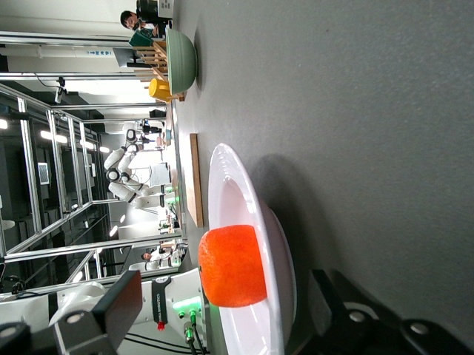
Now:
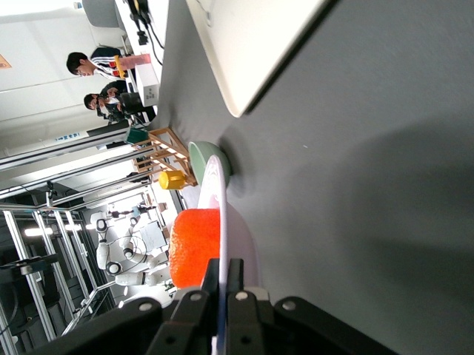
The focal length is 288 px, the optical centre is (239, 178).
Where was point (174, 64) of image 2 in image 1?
out of view
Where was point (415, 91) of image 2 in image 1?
out of view
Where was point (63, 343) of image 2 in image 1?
on the gripper
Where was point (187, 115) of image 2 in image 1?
[184, 17]
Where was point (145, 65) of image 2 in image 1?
out of view
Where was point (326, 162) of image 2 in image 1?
[236, 12]
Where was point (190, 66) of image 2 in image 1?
out of view
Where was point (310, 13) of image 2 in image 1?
out of view
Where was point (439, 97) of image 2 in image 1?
out of view
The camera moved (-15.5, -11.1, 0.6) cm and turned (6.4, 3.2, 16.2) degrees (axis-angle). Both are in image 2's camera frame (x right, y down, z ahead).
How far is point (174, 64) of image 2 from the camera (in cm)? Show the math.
In image 1: out of view, so can't triangulate
Estimated depth ≈ 75.8 cm
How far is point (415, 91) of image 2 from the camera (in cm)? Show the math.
In image 1: out of view, so can't triangulate
Estimated depth ≈ 19.0 cm
